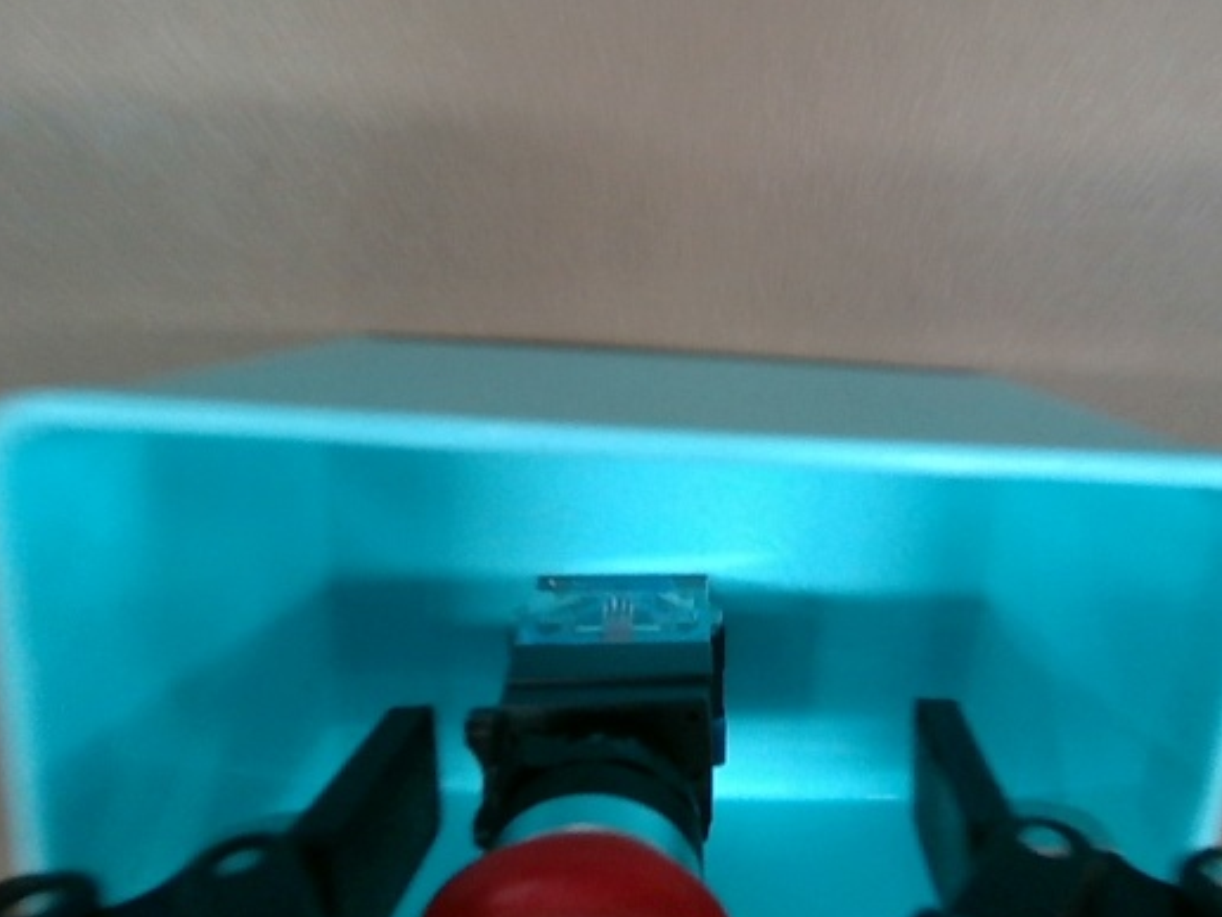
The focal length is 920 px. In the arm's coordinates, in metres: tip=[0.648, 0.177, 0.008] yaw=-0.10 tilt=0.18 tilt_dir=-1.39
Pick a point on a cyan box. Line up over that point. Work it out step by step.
Cyan box: at (185, 494)
Going straight down, the gripper lands at: (679, 734)
Offset right in the picture ≈ -0.068 m
Offset up in the picture ≈ 0.056 m
Picture right, in the arm's axes = (cos(yaw), sin(yaw)) = (cos(-0.10), sin(-0.10)) = (0.995, -0.100)
Picture up, in the arm's axes = (-sin(yaw), cos(yaw)) = (0.100, 0.995)
Move = offset right × picture right + offset up × picture up = -0.068 × (0.995, -0.100) + 0.056 × (0.100, 0.995) = (-0.062, 0.063) m
Goal = tip + move = (0.648, 0.177) + (-0.062, 0.063) = (0.586, 0.240) m
Distance to move = √((-0.062)² + 0.063²) = 0.088 m
Already lined up (within 0.02 m)? 0.088 ≥ 0.02, so no
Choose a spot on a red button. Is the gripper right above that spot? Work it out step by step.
Red button: at (593, 851)
Going straight down, the gripper lands at: (679, 734)
Offset right in the picture ≈ -0.008 m
Offset up in the picture ≈ 0.023 m (as if seen from straight overhead; perspective puts the point's pixel below the landing spot)
Picture right, in the arm's axes = (cos(yaw), sin(yaw)) = (cos(-0.10), sin(-0.10)) = (0.995, -0.100)
Picture up, in the arm's axes = (-sin(yaw), cos(yaw)) = (0.100, 0.995)
Move = offset right × picture right + offset up × picture up = -0.008 × (0.995, -0.100) + 0.023 × (0.100, 0.995) = (-0.006, 0.024) m
Goal = tip + move = (0.648, 0.177) + (-0.006, 0.024) = (0.642, 0.201) m
Distance to move = √((-0.006)² + 0.024²) = 0.025 m
Lined up (within 0.02 m)? 0.025 ≥ 0.02, so no
